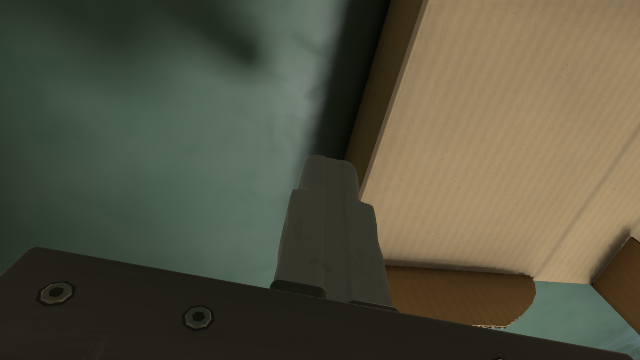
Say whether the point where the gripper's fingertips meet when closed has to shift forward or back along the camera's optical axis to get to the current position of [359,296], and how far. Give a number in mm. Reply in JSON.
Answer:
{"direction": "back", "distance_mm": 67}

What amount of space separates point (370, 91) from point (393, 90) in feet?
0.13

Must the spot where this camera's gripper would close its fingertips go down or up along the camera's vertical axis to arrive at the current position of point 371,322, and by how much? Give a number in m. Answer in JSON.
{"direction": "down", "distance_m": 0.025}

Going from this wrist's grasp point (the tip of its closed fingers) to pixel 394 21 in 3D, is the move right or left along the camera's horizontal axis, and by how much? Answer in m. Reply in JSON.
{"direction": "right", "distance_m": 0.034}

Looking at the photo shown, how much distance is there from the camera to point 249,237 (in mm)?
266

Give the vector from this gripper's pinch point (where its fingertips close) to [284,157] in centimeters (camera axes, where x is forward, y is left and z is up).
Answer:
(8.4, 2.5, 1.4)

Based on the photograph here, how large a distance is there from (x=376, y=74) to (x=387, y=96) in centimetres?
3.2

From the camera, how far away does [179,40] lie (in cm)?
19.3

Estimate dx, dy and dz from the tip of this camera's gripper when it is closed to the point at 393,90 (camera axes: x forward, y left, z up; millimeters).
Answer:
(12, -30, 39)

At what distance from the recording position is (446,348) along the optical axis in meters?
0.06

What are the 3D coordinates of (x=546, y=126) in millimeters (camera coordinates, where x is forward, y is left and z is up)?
(251, -152, 36)

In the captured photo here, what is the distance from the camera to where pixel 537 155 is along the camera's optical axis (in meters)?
0.26

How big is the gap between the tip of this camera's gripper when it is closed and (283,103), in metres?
0.08

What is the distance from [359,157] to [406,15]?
73 mm

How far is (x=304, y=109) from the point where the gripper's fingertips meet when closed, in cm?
8.2

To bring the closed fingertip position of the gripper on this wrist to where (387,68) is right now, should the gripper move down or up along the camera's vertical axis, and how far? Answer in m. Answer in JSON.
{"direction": "up", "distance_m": 0.053}

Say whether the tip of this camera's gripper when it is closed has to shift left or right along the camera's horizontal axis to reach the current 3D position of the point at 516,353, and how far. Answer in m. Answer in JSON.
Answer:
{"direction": "right", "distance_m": 0.032}

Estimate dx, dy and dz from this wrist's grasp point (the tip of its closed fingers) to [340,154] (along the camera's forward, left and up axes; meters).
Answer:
(0.089, -0.011, 0.016)

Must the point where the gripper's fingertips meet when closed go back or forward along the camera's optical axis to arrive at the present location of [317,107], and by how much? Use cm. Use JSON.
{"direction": "forward", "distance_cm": 7.0}

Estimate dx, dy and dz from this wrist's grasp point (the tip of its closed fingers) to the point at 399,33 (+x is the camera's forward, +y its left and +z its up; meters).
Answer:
(0.018, -0.034, 0.066)
